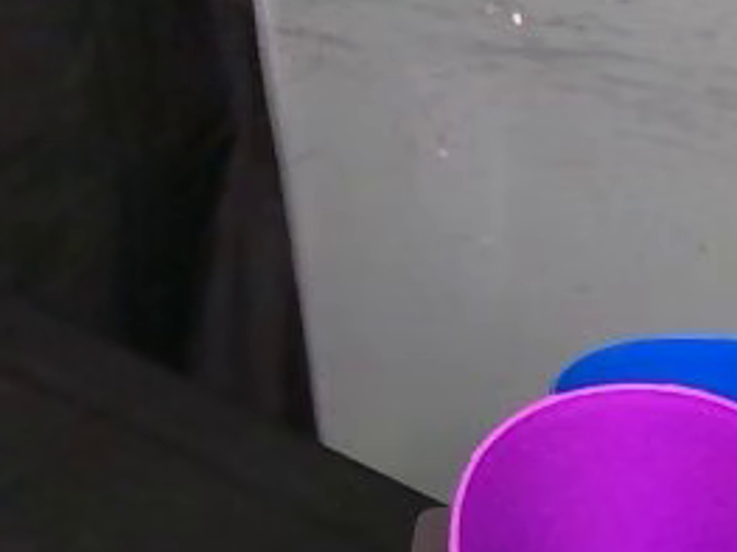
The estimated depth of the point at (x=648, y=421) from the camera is 162 millimeters.
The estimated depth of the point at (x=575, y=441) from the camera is 164 millimeters.
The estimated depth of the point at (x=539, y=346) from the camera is 864 millimeters.
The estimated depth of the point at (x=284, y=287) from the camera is 1095 millimeters.
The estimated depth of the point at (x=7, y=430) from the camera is 651 millimeters.
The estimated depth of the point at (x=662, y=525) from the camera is 167 millimeters.
